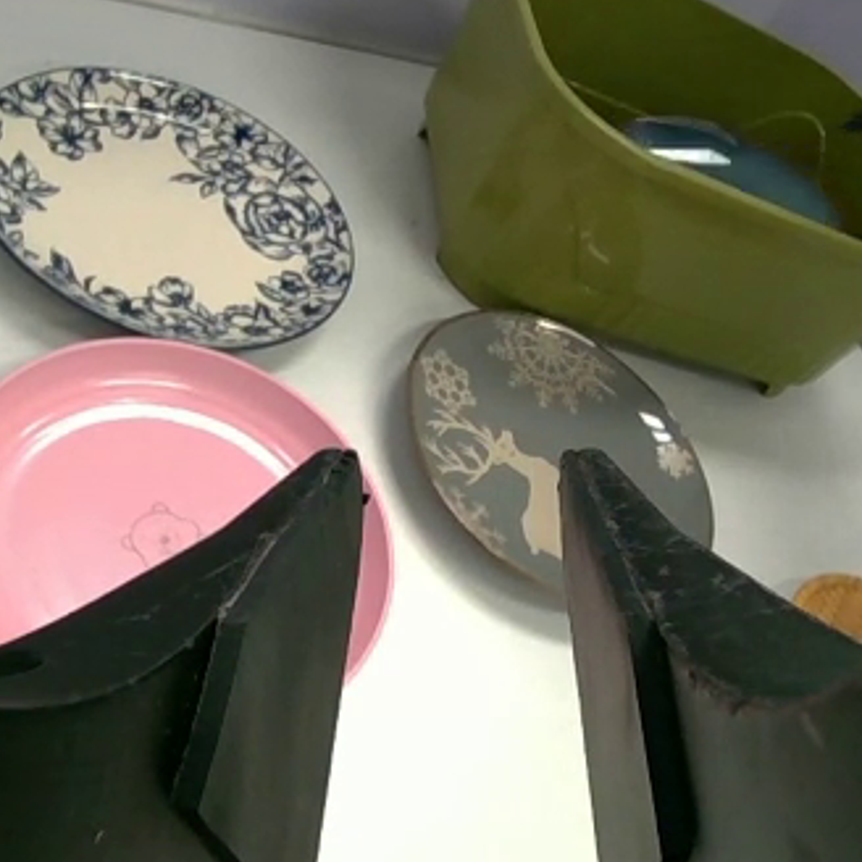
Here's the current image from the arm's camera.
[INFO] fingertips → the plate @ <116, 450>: 36.1 cm
